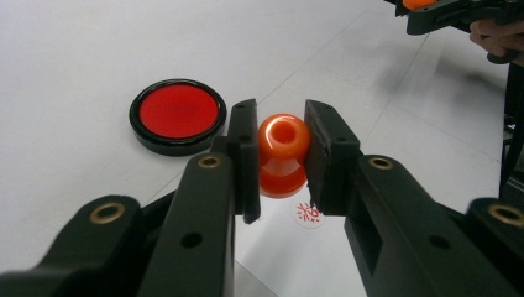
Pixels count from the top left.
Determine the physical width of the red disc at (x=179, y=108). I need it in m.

It's about 0.055 m across.

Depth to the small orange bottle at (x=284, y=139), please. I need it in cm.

About 10.1 cm from the camera.

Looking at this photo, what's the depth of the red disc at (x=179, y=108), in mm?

That's 199 mm.

